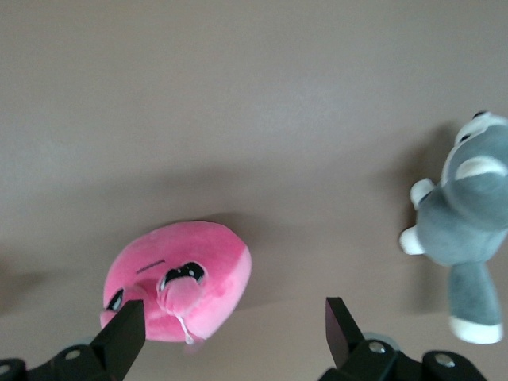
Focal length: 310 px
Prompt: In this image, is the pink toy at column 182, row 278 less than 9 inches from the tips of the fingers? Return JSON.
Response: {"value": true}

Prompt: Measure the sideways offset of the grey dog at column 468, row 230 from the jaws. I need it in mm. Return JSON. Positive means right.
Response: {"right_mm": 265}

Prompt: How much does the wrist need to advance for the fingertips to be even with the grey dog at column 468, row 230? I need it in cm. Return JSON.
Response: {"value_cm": 19.5}

